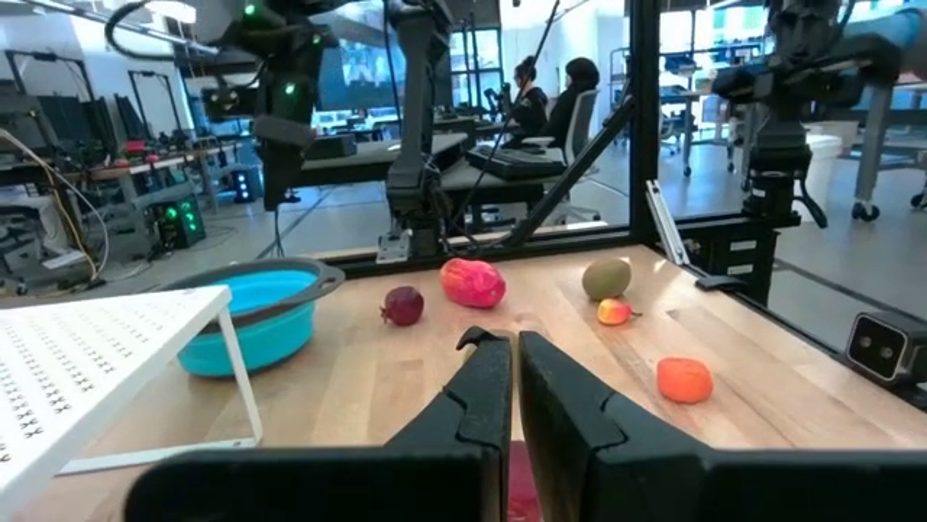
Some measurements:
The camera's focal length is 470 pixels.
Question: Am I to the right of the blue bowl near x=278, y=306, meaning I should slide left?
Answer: yes

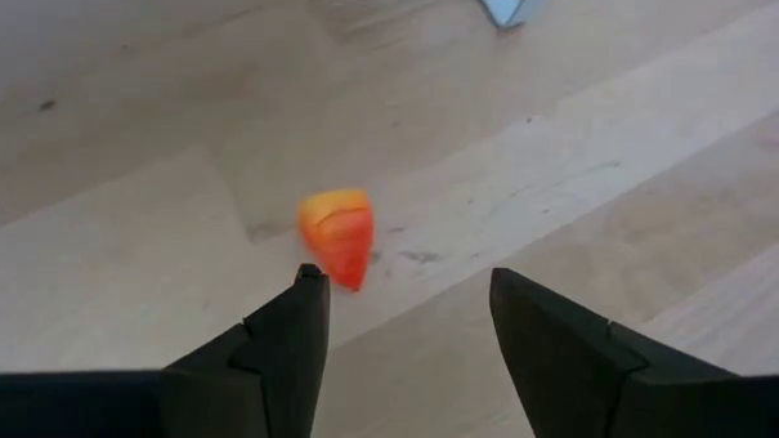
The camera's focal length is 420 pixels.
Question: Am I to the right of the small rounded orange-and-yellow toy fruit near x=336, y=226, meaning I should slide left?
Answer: yes

